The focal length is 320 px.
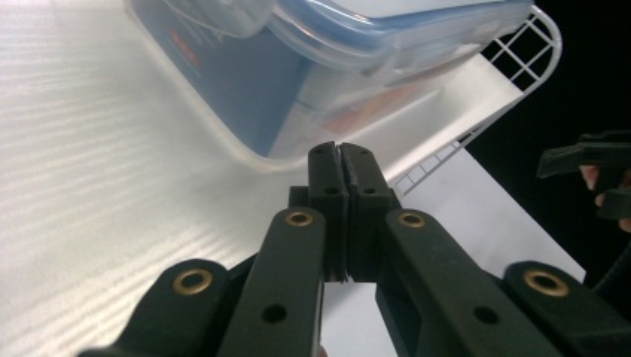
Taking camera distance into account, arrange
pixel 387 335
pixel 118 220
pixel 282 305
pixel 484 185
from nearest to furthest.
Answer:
pixel 282 305 → pixel 118 220 → pixel 387 335 → pixel 484 185

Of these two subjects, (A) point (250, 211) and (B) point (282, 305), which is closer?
(B) point (282, 305)

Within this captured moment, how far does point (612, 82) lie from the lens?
71.4cm

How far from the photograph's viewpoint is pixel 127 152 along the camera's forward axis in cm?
30.7

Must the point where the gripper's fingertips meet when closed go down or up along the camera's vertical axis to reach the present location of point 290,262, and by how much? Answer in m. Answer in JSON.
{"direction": "down", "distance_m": 0.021}

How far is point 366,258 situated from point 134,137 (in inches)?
12.07

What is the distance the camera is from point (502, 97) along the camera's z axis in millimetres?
266

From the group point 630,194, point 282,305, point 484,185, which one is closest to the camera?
point 282,305

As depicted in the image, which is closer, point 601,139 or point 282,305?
point 282,305

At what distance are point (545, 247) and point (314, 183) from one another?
57.9cm

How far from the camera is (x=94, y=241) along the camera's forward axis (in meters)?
0.26

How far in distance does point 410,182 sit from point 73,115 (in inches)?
16.31

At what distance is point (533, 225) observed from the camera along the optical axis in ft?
1.78

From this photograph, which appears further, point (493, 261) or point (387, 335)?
point (493, 261)

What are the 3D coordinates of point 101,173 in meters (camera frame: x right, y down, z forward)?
(-0.192, -0.005, 0.287)

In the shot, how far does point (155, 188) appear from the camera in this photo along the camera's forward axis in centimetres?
30.1

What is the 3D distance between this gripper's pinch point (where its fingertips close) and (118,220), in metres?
0.24

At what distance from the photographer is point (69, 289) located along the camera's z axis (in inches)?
9.24

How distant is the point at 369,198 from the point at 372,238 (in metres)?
0.01

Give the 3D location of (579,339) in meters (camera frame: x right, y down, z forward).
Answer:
(0.040, 0.024, 0.049)

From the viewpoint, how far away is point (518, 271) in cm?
6.3

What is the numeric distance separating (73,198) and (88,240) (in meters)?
0.04

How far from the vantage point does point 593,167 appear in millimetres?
307

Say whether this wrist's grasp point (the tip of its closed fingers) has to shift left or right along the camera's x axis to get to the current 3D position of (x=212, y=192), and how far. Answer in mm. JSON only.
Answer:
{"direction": "left", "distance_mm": 107}

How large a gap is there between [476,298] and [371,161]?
5.9 cm

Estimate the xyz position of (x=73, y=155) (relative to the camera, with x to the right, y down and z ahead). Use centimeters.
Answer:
(-21.6, -2.1, 28.6)

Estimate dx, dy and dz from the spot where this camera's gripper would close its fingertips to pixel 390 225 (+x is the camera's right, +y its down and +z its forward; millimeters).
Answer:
(13, 16, -32)
